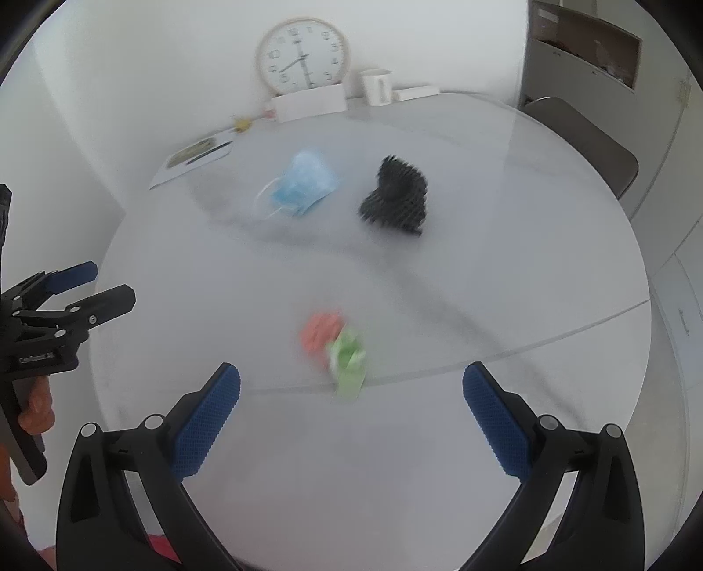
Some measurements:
What is the distance between the camera and the point at <519, 138>, in centimeters?
Answer: 46.5 cm
What is the distance between the camera and the point at <239, 258>, in centimeters?
Answer: 37.6 cm
What is the distance between the camera and the point at <571, 176>, in centimeters?
Answer: 39.3 cm
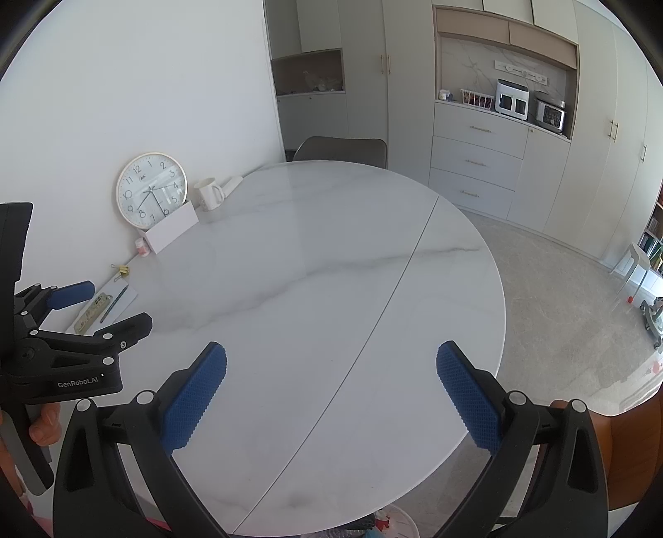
What is the distance between the camera and the point at <128, 291>, in centimeters?
Answer: 50.8 cm
What is the distance between the camera and the point at <508, 257>, in centimeters?
Answer: 152.1 cm
What is the distance between the camera and the point at <434, 408>, in centimeters?
Answer: 30.1 cm
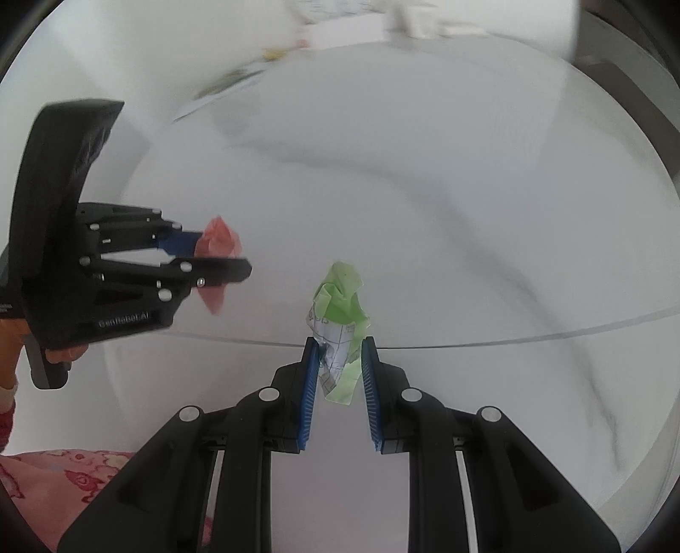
What is the distance between the camera and the point at <290, 71>, in centimeters?
Answer: 40.0 cm
What is the distance between the camera and the point at <216, 382>, in centimeters?
Answer: 22.0 cm
What is the distance between the camera and the point at <526, 337>, in centimeters?
Answer: 17.4 cm
